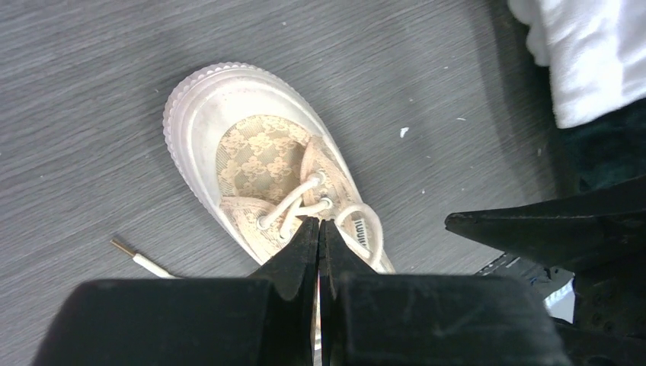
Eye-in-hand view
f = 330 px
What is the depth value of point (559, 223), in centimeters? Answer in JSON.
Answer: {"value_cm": 15.5}
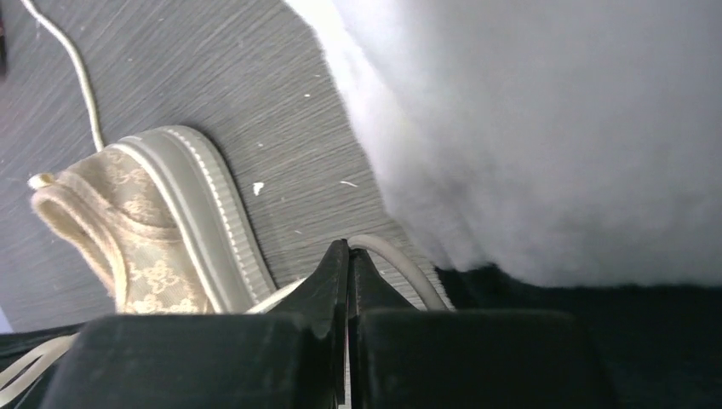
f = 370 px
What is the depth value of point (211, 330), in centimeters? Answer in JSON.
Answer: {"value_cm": 3.4}
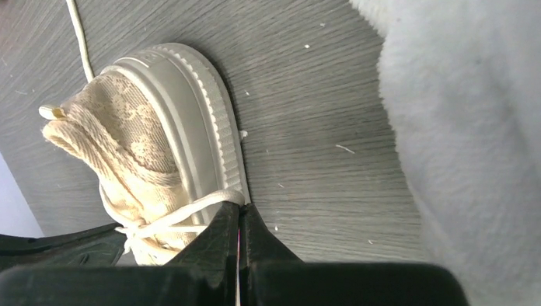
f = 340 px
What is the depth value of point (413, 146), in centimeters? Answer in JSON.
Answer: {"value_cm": 6.7}
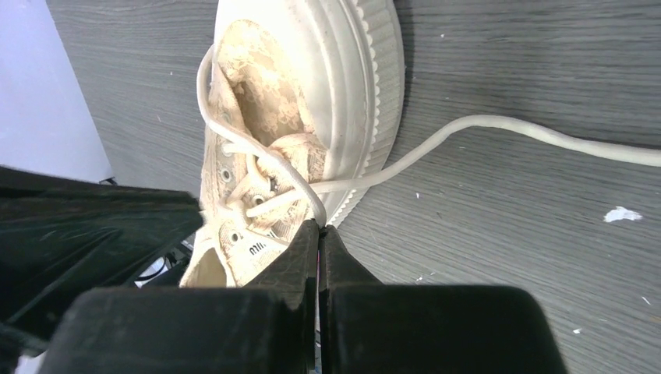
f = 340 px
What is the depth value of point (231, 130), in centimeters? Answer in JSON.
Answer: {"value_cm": 16.3}
